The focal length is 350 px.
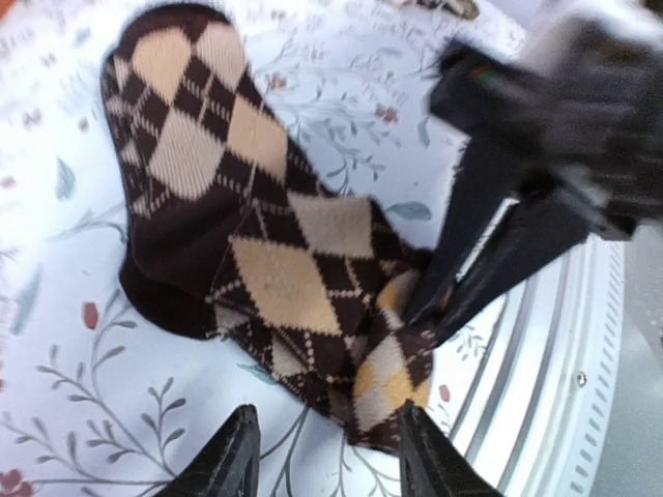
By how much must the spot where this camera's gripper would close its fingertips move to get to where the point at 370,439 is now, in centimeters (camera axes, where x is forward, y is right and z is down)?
(1.3, 1.4, 1.5)

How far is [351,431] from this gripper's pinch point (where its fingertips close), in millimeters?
26

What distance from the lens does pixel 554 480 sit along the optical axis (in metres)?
0.141

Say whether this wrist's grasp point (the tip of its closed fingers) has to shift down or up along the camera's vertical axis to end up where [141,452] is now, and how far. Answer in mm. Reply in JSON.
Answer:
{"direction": "down", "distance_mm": 24}

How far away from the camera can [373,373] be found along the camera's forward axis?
0.383 ft

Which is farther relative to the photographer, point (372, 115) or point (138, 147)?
point (372, 115)

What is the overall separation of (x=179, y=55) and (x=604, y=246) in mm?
351

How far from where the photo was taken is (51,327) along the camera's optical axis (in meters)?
0.106

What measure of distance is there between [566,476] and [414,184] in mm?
201

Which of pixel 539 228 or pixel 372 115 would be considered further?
pixel 372 115

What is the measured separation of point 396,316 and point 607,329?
0.666 feet

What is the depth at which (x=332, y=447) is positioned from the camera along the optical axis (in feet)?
0.404

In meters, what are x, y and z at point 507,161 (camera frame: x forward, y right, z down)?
(0.099, 0.056, -0.026)

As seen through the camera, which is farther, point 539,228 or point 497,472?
point 497,472

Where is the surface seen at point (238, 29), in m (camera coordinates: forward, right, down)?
(0.214, -0.064, -0.152)

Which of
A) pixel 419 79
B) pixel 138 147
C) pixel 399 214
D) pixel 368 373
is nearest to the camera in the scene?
pixel 368 373

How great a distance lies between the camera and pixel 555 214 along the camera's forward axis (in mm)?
93

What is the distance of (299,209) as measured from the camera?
0.489ft

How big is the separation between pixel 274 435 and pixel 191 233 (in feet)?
0.275

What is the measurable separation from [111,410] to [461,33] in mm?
448

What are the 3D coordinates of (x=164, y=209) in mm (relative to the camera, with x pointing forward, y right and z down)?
(131, -66, -14)

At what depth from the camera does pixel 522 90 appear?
9.1 cm

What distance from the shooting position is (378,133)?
20.7cm

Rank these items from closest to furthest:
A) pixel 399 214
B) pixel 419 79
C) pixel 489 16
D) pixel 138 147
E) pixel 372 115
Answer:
pixel 138 147 → pixel 399 214 → pixel 372 115 → pixel 419 79 → pixel 489 16

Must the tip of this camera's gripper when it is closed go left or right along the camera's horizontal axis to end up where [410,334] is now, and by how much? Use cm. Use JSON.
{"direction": "right", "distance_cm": 3.0}

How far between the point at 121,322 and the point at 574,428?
24.8 centimetres

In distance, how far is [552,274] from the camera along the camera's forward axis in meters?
0.207
